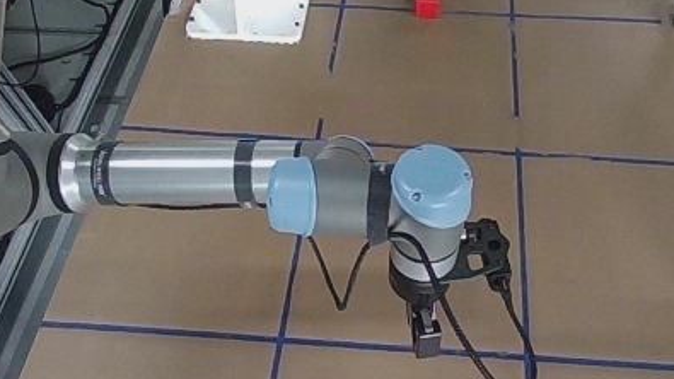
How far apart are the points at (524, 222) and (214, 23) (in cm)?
82.4
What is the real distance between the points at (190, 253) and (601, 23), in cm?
102.2
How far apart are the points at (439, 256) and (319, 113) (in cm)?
71.9
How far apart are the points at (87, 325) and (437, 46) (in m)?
0.877
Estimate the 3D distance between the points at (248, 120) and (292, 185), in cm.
73.4
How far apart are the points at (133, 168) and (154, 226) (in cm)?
46.7
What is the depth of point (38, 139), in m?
0.719
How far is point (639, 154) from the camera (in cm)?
123.9
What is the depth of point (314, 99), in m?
1.316
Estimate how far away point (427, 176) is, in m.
0.575
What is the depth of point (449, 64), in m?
1.376
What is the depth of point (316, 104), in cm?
131.0
